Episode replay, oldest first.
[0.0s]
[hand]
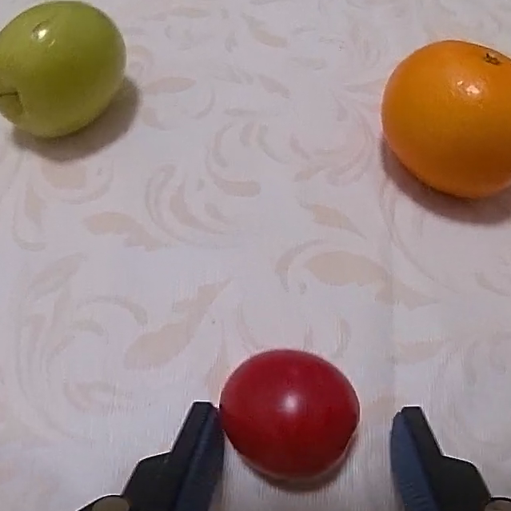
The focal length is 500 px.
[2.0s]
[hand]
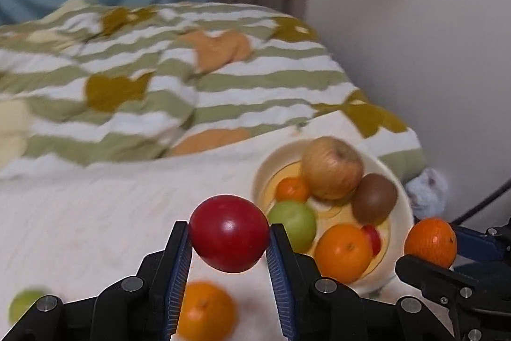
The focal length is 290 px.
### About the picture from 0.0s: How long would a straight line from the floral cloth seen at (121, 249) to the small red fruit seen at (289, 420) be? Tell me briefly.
Estimated: 8.2 cm.

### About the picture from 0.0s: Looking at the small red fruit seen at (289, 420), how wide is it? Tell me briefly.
I'd estimate 3.2 cm.

